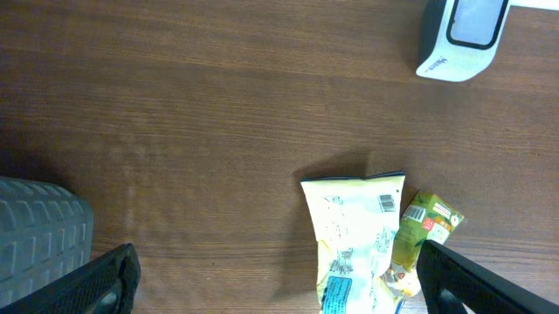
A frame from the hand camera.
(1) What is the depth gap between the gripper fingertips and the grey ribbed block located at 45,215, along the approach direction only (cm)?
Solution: 14.6cm
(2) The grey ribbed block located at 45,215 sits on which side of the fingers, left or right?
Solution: left
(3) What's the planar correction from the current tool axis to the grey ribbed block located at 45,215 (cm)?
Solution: 22.5cm left; 9.6cm down
